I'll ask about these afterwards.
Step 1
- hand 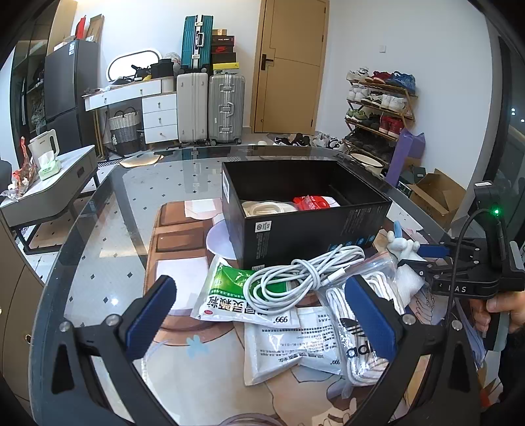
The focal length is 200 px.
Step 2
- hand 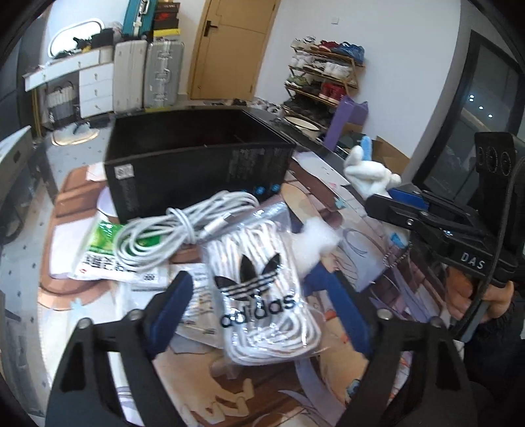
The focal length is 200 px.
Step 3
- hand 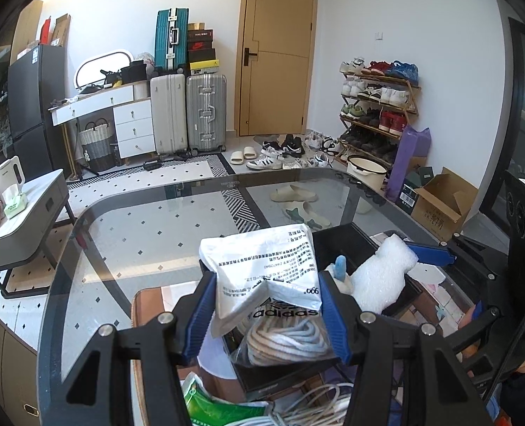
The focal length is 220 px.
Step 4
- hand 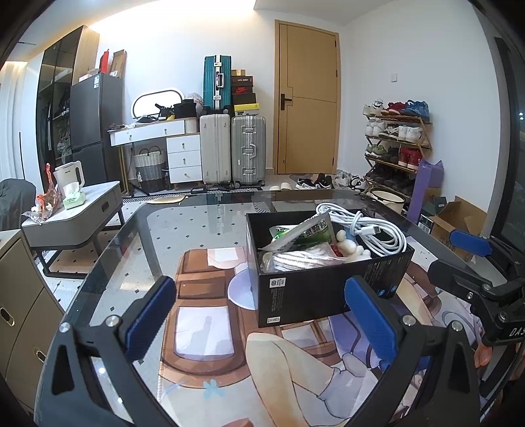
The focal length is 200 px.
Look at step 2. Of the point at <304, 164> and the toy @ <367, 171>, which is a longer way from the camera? The point at <304, 164>.
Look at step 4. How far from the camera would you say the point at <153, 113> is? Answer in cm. Roughly 179 cm.
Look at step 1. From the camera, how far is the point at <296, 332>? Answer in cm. Roughly 14 cm.
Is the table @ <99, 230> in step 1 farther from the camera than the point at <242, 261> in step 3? Yes.
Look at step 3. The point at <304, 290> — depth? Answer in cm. Roughly 11 cm.
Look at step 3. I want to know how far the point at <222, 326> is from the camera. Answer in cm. Roughly 11 cm.
